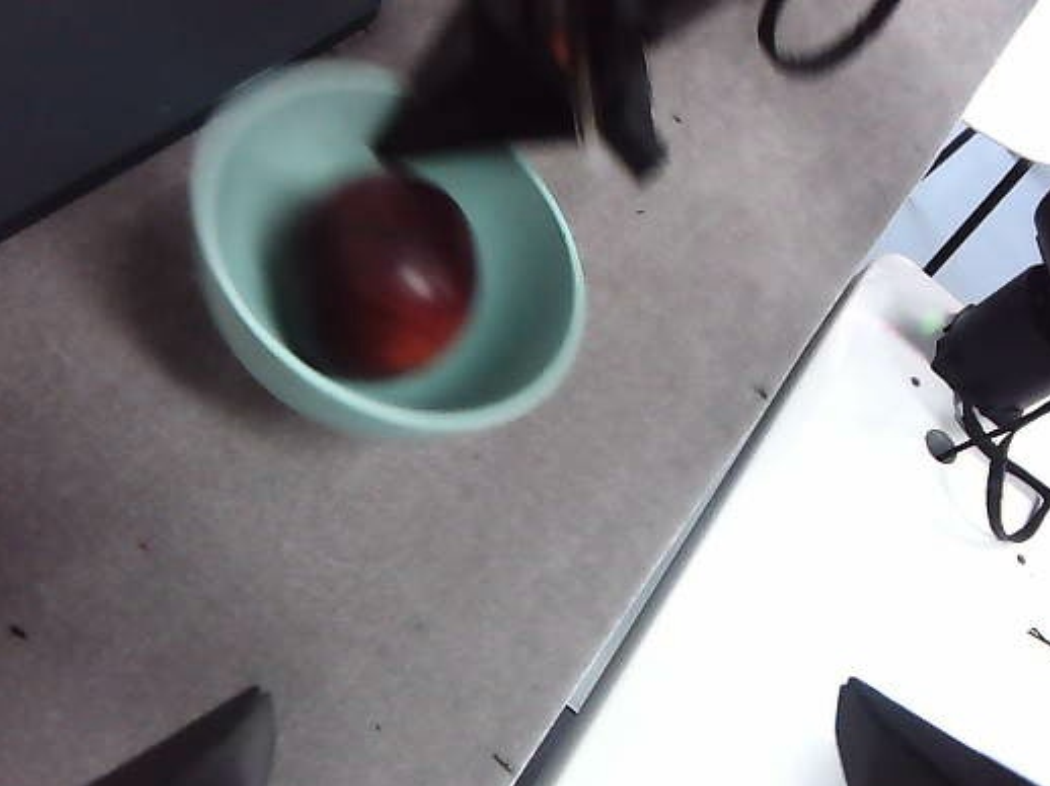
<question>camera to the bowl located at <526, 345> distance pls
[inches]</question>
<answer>13.5 in</answer>
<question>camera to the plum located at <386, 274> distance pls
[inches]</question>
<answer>11.8 in</answer>
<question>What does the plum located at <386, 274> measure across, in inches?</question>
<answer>2.3 in</answer>
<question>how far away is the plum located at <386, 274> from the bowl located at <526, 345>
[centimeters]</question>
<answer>6.3 cm</answer>
